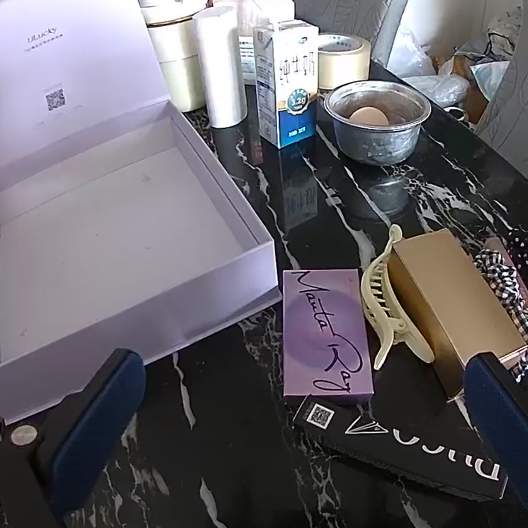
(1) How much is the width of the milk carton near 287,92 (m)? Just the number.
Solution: 0.060
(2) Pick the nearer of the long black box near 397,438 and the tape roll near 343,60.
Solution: long black box
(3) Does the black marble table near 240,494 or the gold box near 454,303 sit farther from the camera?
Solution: gold box
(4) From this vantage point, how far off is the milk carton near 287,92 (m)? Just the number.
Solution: 0.340
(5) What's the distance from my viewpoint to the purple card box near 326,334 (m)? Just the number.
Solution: 0.224
